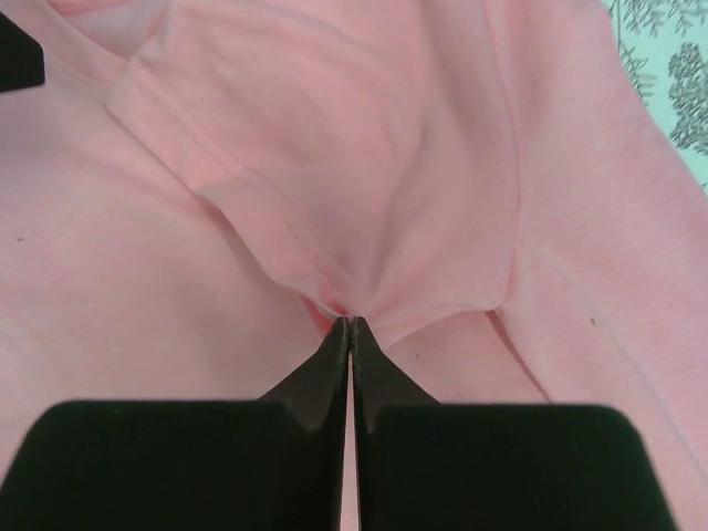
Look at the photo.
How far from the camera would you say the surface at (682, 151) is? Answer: 19.6 cm.
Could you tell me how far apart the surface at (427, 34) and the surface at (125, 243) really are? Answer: 16.1 cm.
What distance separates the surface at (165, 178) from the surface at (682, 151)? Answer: 23.3 cm.
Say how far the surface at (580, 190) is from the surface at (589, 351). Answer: 7.2 cm.
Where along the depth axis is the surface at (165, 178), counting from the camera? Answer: 19.1 cm.
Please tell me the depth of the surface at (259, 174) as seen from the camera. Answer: 19.0 cm.
